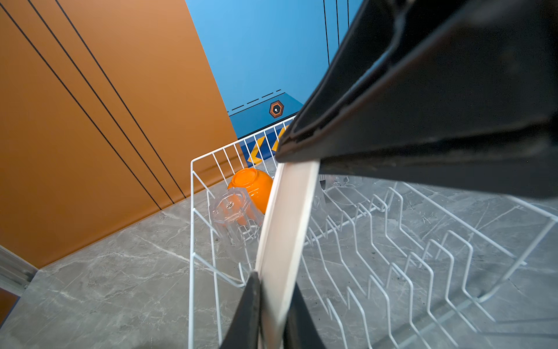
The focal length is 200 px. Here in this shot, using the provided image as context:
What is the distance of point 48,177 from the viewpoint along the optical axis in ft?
1.423

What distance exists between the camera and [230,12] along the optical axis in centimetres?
42.9

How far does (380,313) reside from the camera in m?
0.242

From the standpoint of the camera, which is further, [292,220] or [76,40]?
[76,40]

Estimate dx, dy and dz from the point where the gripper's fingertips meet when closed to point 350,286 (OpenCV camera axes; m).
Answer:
(0.110, 0.099, 0.179)

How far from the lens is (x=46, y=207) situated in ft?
1.499

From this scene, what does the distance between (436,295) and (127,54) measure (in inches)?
24.93

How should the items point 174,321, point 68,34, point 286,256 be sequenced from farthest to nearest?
point 68,34
point 174,321
point 286,256

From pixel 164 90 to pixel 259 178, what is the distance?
0.956ft

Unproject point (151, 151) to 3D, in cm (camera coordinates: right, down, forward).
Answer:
(-30.2, -4.6, 49.1)

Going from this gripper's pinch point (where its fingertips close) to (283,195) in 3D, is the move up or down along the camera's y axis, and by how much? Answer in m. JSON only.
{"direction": "up", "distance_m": 0.040}

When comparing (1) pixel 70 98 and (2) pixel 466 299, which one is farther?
(1) pixel 70 98

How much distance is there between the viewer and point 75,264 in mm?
453

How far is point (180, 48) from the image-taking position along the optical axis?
1.388 ft

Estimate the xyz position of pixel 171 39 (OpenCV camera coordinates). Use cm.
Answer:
(-21.1, -25.9, 41.1)

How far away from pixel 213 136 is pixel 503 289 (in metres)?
0.571

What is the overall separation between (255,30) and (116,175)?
1.548ft

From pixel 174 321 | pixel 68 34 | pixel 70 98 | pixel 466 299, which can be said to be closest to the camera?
pixel 466 299

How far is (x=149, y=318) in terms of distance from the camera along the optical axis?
0.314 metres

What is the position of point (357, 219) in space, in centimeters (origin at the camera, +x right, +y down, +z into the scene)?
(15.2, 8.1, 34.7)

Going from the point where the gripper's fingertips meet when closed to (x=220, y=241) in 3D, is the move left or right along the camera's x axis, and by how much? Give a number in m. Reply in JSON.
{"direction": "left", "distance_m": 0.104}

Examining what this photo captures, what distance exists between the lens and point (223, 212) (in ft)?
0.946

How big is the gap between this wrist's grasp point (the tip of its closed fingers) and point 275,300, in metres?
0.023

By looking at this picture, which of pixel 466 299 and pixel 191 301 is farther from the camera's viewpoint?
pixel 466 299

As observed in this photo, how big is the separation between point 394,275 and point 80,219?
69.1cm

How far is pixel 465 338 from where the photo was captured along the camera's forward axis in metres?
0.207

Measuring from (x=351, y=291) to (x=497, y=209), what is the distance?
0.852 feet
